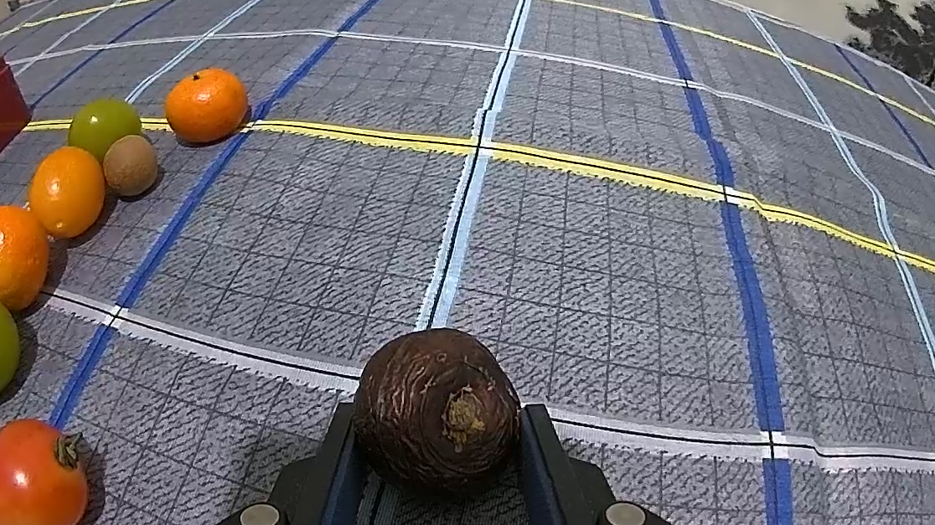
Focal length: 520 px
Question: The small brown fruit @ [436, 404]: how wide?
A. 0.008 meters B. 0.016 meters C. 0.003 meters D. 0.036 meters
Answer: D

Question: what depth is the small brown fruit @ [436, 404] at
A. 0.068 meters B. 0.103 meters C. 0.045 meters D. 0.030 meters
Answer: B

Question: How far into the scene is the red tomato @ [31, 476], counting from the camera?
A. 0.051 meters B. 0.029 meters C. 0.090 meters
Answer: C

